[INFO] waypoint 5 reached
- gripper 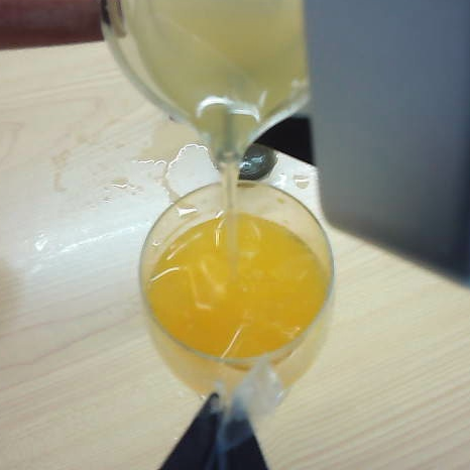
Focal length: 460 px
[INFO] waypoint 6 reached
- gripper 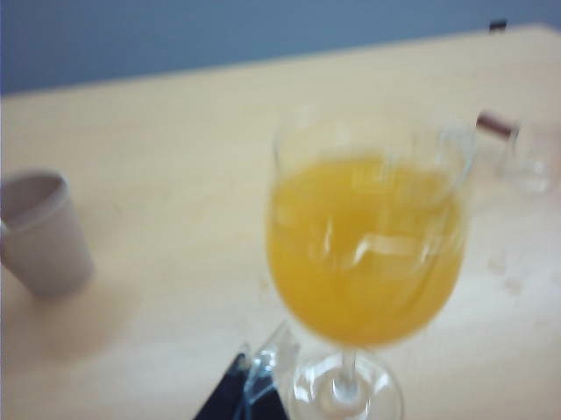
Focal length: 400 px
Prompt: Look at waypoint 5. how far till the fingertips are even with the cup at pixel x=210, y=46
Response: 7.0cm

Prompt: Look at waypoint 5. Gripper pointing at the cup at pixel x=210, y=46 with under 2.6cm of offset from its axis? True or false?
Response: false

